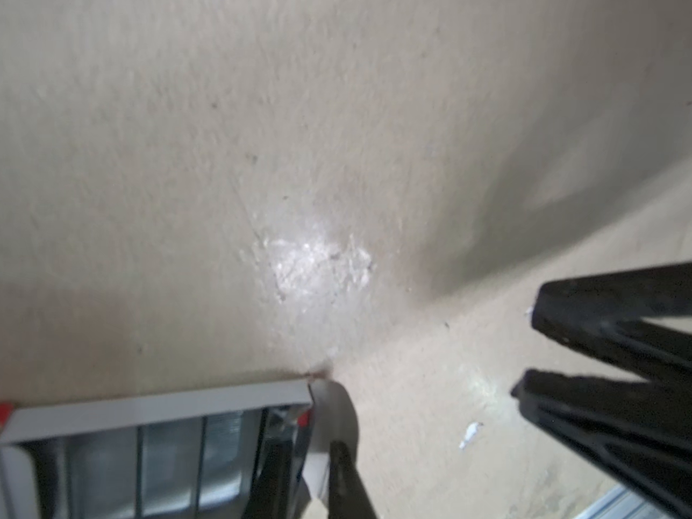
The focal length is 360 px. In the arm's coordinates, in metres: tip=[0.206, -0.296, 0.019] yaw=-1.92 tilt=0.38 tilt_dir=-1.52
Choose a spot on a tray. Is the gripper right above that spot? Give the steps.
Tray: at (171, 406)
Spot straight below the gripper: (306, 465)
Offset right in the picture ~ -0.030 m
Offset up in the picture ~ 0.023 m
Picture right, in the arm's axes = (cos(yaw), sin(yaw)) = (cos(-1.92), sin(-1.92)) = (-0.342, -0.940)
Picture up, in the arm's axes = (-sin(yaw), cos(yaw)) = (0.940, -0.342)
Move = offset right * picture right + offset up * picture up = -0.030 * (-0.342, -0.940) + 0.023 * (0.940, -0.342) = (0.032, 0.020) m
New position = tip + move = (0.206, -0.296) + (0.032, 0.020) = (0.238, -0.276) m
Distance to move = sqrt(0.032**2 + 0.020**2) = 0.038 m
Lined up (within 0.02 m)? 0.038 >= 0.02, so no
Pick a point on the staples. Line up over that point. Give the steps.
Staples: at (159, 464)
Spot straight below the gripper: (306, 465)
Offset right in the picture ~ -0.033 m
Offset up in the picture ~ 0.010 m
Picture right, in the arm's axes = (cos(yaw), sin(yaw)) = (cos(-1.92), sin(-1.92)) = (-0.342, -0.940)
Picture up, in the arm's axes = (-sin(yaw), cos(yaw)) = (0.940, -0.342)
Move = offset right * picture right + offset up * picture up = -0.033 * (-0.342, -0.940) + 0.010 * (0.940, -0.342) = (0.021, 0.028) m
New position = tip + move = (0.206, -0.296) + (0.021, 0.028) = (0.227, -0.268) m
Distance to move = sqrt(0.021**2 + 0.028**2) = 0.035 m
Lined up already (within 0.02 m)? 0.035 >= 0.02, so no
